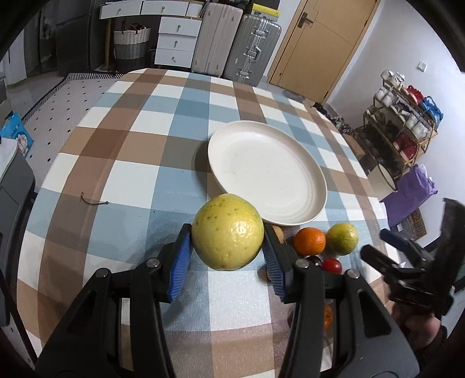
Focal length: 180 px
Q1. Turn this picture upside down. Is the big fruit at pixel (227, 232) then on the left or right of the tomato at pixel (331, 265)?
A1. right

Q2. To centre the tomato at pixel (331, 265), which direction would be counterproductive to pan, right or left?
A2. left

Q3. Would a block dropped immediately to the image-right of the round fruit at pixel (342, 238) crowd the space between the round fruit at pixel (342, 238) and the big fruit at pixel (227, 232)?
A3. no

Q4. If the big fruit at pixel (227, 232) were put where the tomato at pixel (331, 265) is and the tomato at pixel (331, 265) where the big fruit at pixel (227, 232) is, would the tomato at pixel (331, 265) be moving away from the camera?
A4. no

